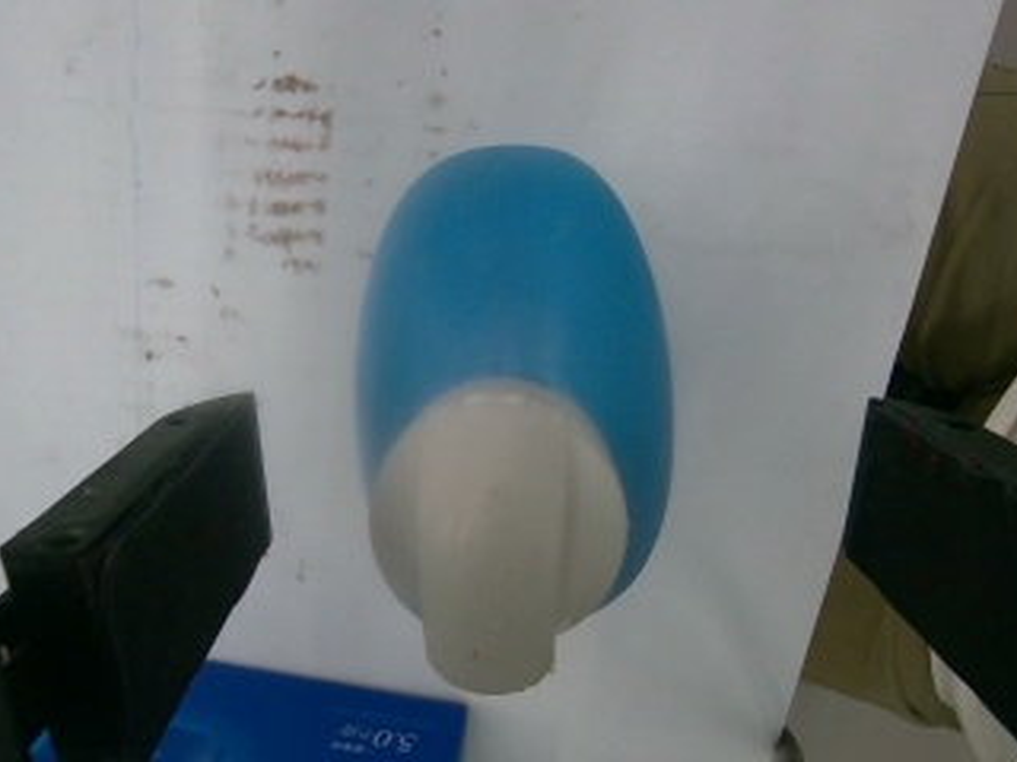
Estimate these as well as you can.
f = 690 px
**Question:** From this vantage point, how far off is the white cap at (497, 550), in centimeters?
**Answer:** 7

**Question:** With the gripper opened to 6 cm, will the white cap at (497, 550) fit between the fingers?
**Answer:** yep

